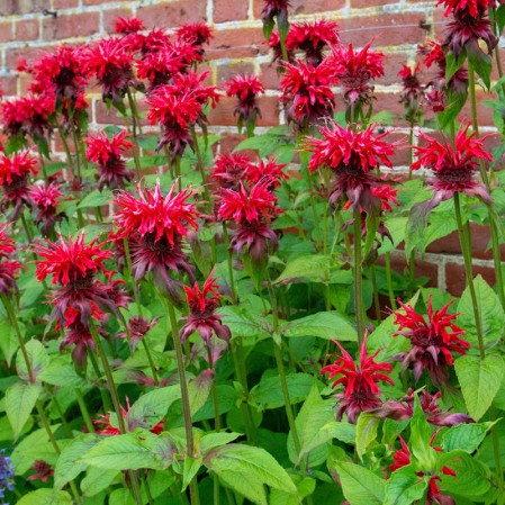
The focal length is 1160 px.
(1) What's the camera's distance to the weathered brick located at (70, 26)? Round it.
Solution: 308 centimeters
